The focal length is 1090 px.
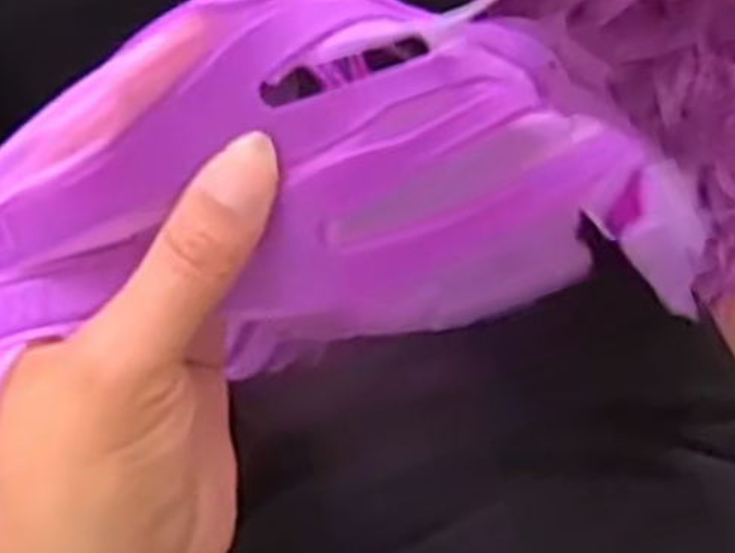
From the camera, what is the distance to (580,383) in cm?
37.2

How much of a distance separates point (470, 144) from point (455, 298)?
40mm

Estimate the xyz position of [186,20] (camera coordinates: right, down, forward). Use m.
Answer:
(-0.043, -0.061, 0.254)

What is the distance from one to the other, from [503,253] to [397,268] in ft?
0.092

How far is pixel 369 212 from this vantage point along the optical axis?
268mm

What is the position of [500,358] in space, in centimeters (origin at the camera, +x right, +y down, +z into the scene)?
(4.4, 2.7, 37.2)

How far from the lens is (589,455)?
36.7cm

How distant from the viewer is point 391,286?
0.277 m

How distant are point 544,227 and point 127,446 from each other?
117 millimetres

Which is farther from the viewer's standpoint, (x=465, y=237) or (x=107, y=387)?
(x=465, y=237)

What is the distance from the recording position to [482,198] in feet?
0.908

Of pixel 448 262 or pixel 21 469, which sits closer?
pixel 21 469

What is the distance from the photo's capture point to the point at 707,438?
0.430 m

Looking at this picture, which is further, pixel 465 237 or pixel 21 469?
pixel 465 237

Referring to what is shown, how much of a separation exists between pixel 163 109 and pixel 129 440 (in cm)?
7.5

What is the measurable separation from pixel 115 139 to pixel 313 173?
0.155 feet

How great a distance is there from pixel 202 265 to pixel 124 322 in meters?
0.022

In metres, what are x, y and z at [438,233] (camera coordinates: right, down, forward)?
(0.018, -0.011, 0.276)

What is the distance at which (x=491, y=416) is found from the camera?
37.2 centimetres

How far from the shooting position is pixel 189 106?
10.00 inches

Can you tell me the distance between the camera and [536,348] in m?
0.371
